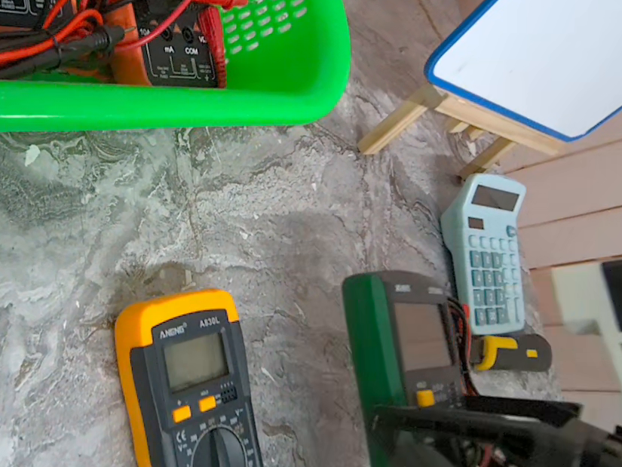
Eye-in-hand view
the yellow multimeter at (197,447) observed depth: 10.1 inches
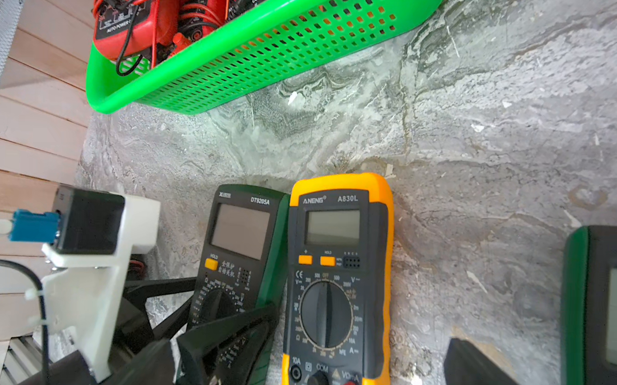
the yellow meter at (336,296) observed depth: 7.1 inches
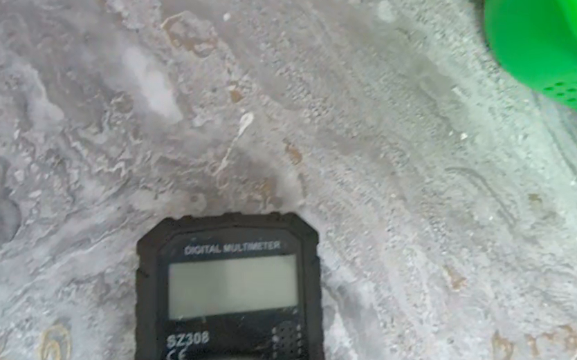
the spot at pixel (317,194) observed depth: 8.2 inches
